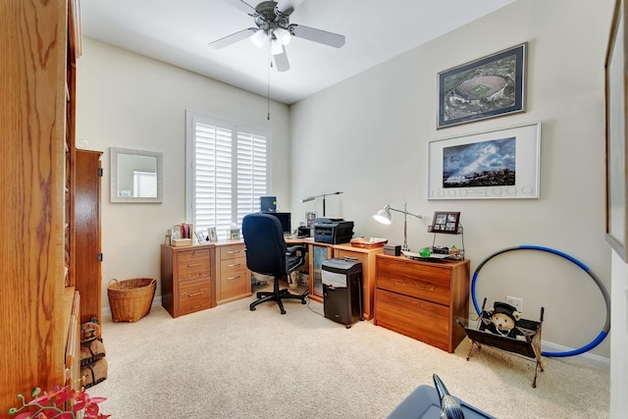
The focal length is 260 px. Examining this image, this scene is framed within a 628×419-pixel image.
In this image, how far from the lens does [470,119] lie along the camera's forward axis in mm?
2482

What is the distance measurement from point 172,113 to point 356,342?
3.38 metres

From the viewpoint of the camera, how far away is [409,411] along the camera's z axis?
0.98m

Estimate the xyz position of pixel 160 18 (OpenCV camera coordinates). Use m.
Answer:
(-1.43, -1.78, 2.45)

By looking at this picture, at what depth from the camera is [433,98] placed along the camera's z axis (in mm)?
2758

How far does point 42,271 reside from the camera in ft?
2.30

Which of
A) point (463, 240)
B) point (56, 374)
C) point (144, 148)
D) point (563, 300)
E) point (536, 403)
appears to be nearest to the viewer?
point (56, 374)

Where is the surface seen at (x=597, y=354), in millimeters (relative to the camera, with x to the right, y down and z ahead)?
(2088, 1071, 1938)

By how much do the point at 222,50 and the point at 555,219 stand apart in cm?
360

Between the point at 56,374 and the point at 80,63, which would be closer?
the point at 56,374

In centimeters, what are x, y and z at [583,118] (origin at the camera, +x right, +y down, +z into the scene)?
(201, -68, 196)

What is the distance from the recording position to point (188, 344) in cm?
230

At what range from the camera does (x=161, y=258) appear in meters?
3.22

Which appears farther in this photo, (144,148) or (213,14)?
(144,148)

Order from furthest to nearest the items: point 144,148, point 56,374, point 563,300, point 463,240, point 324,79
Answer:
point 324,79 → point 144,148 → point 463,240 → point 563,300 → point 56,374

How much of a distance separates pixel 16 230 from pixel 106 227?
266 cm

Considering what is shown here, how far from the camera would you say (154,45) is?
2885mm

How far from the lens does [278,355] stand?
2.15 m

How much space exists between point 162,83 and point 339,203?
107 inches

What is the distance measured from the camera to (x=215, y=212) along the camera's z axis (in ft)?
12.2

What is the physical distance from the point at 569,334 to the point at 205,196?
3984 mm

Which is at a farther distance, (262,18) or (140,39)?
(140,39)

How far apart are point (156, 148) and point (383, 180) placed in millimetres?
2803
